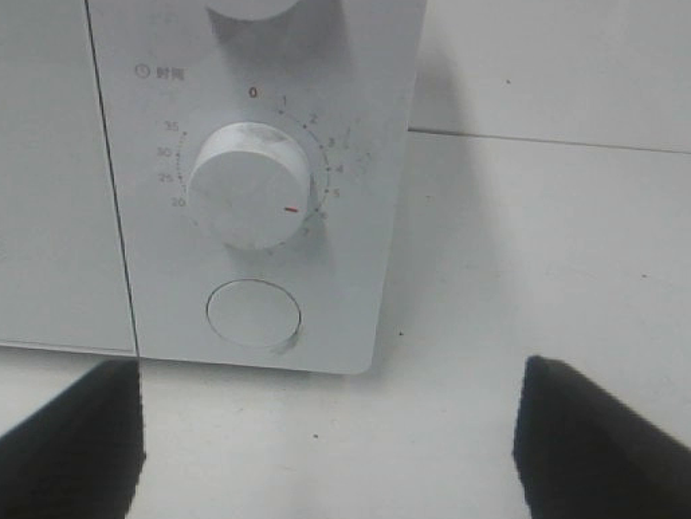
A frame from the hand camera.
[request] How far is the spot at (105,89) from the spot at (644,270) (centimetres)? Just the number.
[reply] 30.3
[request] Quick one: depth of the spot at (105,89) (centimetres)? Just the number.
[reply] 19.9
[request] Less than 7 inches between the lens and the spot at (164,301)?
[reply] No.
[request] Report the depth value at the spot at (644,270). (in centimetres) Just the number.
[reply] 37.8
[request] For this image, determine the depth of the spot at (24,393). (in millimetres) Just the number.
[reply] 271
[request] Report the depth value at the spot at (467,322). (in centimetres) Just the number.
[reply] 32.9
